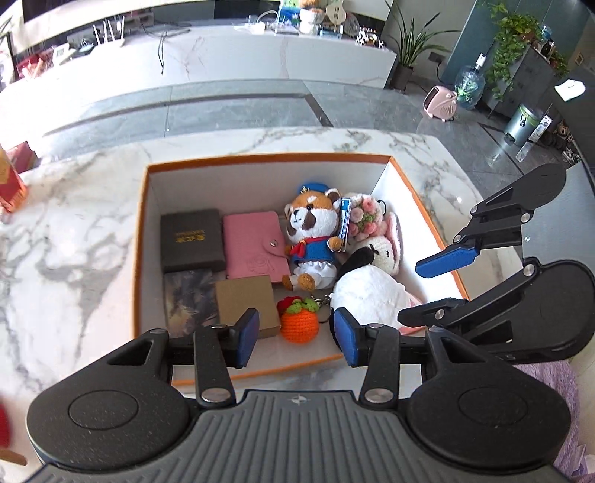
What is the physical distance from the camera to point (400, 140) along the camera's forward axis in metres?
0.575

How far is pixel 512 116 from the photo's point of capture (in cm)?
186.1

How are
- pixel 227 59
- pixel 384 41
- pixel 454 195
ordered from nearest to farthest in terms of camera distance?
pixel 454 195 → pixel 227 59 → pixel 384 41

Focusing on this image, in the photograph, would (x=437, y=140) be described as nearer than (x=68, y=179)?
No

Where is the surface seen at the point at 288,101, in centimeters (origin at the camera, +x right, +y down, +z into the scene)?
(-5.3, -77.9, 133.3)

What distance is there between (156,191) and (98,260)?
0.135m

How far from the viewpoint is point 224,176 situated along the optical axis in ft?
0.962

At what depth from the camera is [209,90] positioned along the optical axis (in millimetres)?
1295

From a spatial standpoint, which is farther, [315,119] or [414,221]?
[315,119]

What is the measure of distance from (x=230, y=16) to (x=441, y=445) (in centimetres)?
196.4

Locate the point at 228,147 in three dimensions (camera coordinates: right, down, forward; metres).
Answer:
(-0.122, -0.177, 0.453)

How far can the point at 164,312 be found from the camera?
26.3 centimetres

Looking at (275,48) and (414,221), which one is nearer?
(414,221)

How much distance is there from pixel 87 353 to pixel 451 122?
7.574 feet

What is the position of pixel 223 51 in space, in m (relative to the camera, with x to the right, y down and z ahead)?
(-0.411, -1.087, 1.213)

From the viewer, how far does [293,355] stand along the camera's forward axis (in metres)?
0.290

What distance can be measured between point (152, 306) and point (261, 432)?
216mm

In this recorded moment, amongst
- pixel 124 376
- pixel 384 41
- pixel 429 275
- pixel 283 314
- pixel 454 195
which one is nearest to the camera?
pixel 124 376

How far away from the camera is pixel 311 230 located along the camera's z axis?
30.1cm

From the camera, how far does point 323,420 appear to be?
52mm

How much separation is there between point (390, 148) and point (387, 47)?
5.060ft

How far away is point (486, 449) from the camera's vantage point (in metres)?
0.034

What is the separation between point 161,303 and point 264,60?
5.163 feet
